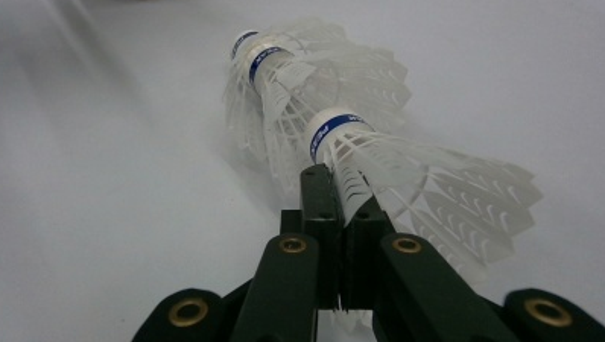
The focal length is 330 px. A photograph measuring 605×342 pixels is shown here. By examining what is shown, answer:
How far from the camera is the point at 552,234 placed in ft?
0.432

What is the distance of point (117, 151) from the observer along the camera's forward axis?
164mm

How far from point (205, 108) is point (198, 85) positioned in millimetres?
21

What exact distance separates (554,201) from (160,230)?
0.550 ft

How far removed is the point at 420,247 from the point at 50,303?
13.2cm

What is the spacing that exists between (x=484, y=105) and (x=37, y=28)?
30.1 cm

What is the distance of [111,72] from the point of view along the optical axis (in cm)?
20.3

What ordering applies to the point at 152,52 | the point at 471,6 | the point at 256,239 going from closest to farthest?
the point at 256,239 → the point at 152,52 → the point at 471,6

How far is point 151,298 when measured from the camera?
0.393 feet

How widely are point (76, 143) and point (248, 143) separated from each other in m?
0.090

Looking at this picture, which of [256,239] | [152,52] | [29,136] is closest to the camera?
[256,239]

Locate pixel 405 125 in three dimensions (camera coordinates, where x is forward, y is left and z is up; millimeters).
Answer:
(169, -52, 23)

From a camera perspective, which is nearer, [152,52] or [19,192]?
[19,192]

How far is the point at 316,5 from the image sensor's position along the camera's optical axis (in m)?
0.243

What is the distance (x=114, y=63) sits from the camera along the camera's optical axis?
0.208 metres

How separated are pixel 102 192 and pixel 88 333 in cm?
6.2

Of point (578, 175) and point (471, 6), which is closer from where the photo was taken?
point (578, 175)

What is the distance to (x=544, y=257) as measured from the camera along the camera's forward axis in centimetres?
12.6

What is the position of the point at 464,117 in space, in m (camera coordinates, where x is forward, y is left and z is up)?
(0.172, -0.084, 0.028)

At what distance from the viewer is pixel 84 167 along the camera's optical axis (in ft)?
0.519

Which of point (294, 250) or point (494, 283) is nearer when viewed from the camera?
point (294, 250)

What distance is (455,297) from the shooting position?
54 mm

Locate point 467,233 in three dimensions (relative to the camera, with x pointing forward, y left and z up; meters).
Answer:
(0.106, -0.053, -0.020)
